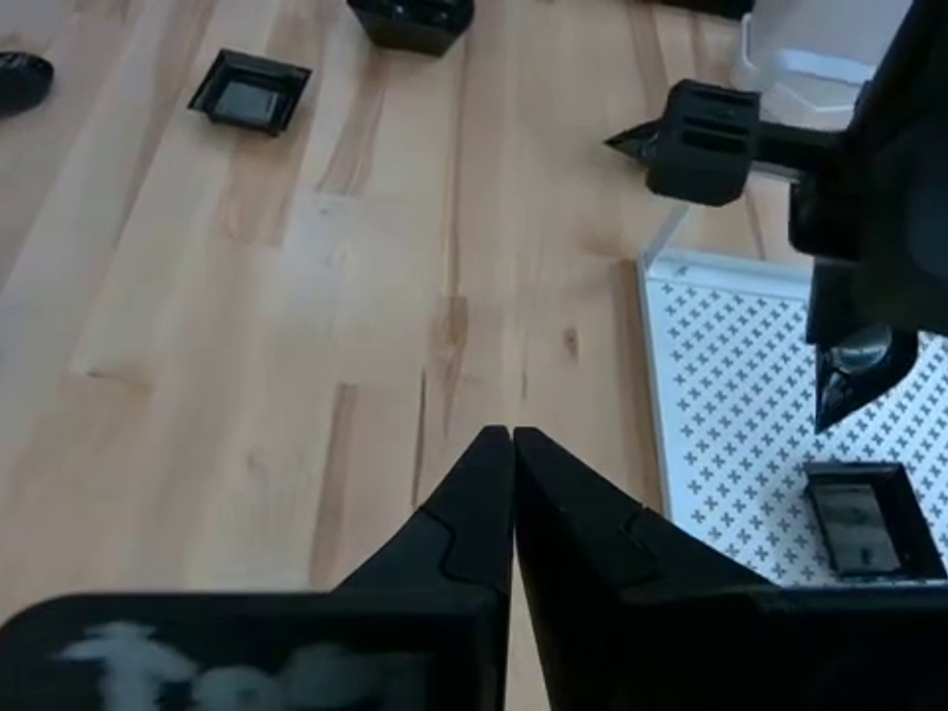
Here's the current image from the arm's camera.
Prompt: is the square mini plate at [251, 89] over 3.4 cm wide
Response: yep

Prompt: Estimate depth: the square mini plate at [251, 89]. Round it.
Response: 42 cm

